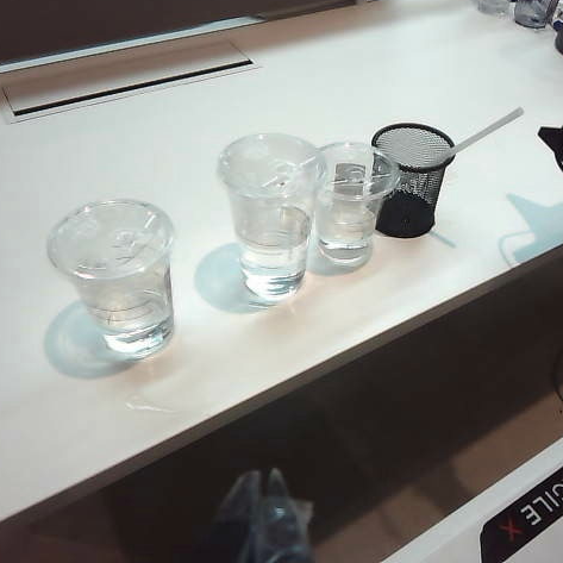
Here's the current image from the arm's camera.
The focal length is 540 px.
Lining my fingers up with the cup at pixel (111, 246) takes a sideways move of 0.156 m left.
The fingertips would draw even with the cup at pixel (111, 246) after a forward move of 0.322 m.
